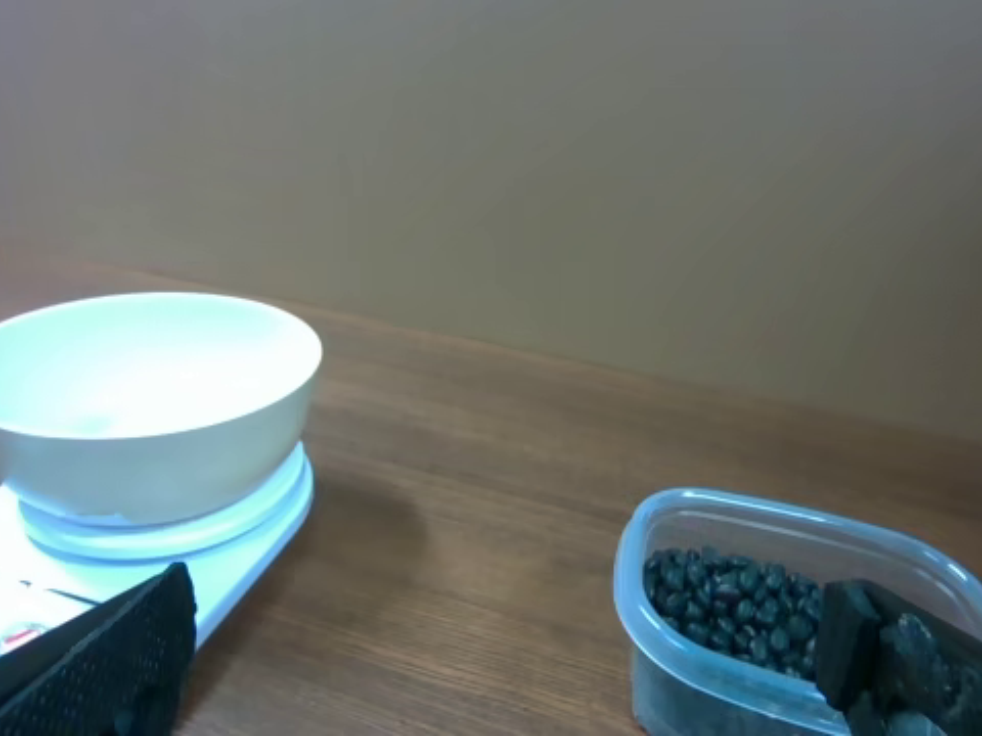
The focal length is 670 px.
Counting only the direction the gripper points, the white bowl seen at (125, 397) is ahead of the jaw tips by 27.4 centimetres.
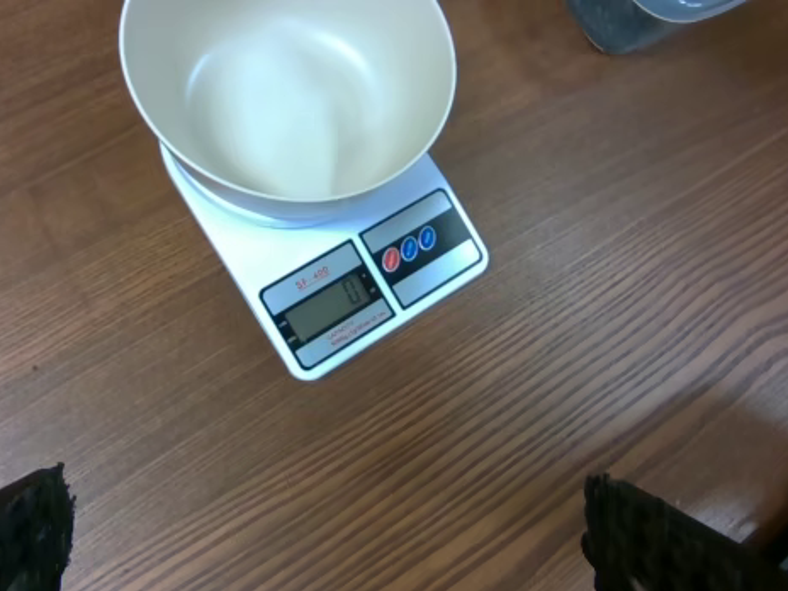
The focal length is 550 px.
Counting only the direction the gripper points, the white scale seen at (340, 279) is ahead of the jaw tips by 24.0 centimetres.
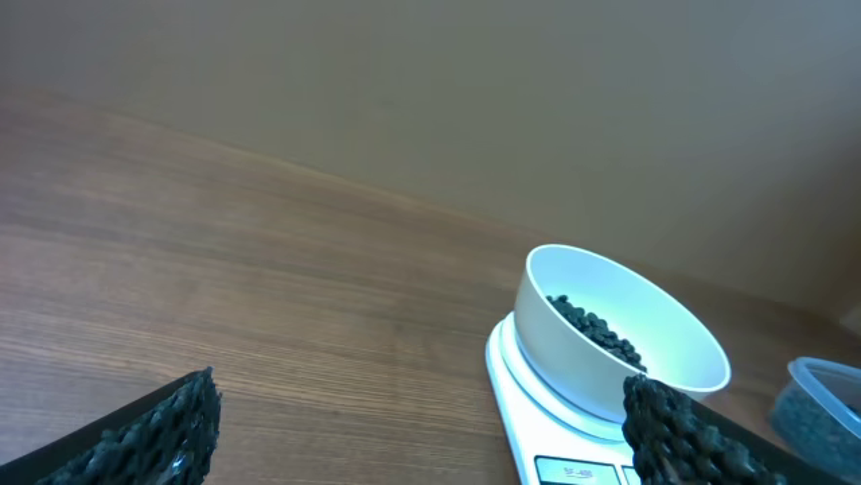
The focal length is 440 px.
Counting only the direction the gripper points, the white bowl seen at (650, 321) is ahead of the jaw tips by 25.6 centimetres.
